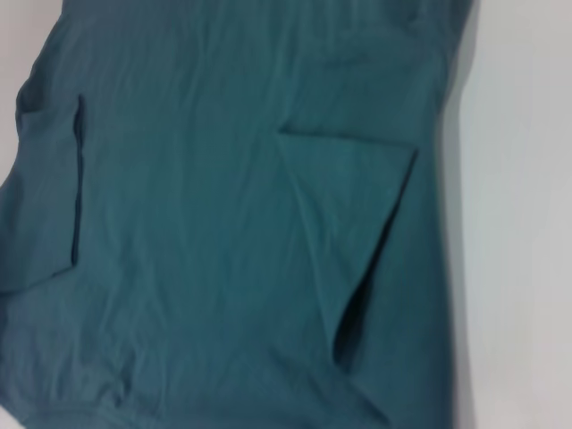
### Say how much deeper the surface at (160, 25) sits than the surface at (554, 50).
approximately 0.226 meters

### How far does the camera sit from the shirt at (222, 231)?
approximately 0.369 meters

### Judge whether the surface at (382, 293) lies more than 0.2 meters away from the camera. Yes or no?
yes

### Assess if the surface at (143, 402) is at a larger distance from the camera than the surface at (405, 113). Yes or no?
yes

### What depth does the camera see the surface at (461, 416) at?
approximately 0.252 meters

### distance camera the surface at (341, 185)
approximately 0.317 meters

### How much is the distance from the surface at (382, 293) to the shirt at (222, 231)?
approximately 0.132 meters

